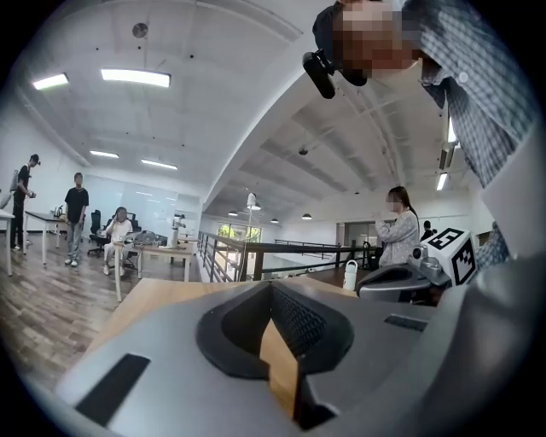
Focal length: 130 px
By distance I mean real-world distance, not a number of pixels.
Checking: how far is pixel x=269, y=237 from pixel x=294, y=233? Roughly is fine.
~1.38 metres
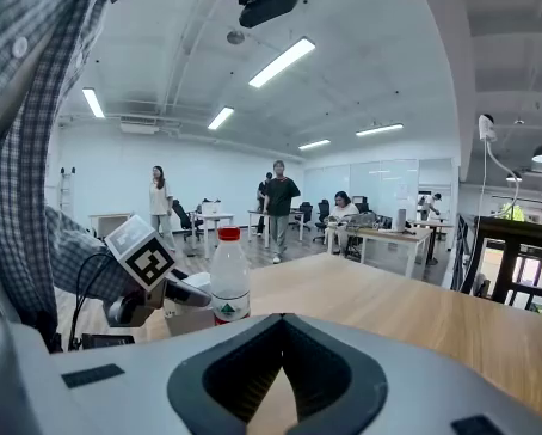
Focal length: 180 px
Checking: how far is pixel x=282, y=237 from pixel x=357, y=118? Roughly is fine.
~4.07 metres
